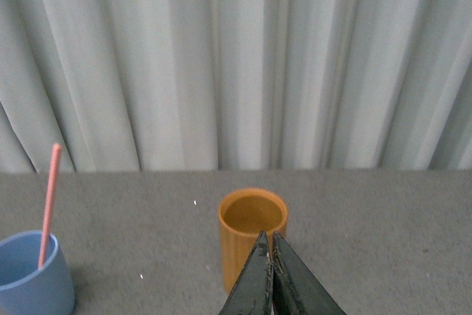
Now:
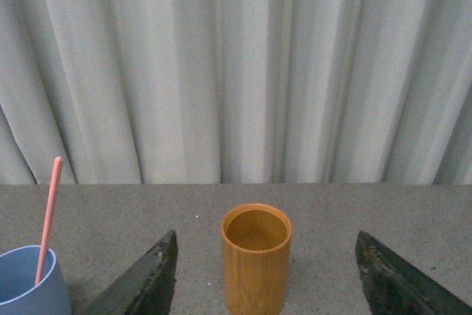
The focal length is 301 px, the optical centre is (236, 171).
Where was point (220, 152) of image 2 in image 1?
[217, 139]
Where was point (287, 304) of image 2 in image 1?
hidden
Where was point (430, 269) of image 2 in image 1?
[423, 251]
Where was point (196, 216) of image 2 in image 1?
[195, 202]
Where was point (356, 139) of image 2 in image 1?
[352, 125]
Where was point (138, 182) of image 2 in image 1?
[136, 170]
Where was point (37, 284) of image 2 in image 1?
[40, 269]
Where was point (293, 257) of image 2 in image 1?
[289, 240]
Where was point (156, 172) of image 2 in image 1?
[155, 160]
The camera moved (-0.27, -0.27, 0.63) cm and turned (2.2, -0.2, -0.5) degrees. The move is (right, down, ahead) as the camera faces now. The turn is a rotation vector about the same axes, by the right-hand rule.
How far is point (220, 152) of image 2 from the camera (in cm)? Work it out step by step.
Match in image 1: (217, 139)
Lens distortion: small
Corrected for the turn = (217, 139) rotated by (-2.2, 0.2, 0.5) degrees = (218, 150)
Disparity in x = 218 - 220 = -2 px, too small to triangulate
Depth by eye ≈ 63.7 cm
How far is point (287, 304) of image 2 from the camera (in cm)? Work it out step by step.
Match in image 1: hidden, so can't triangulate
Depth by eye ≈ 39.3 cm
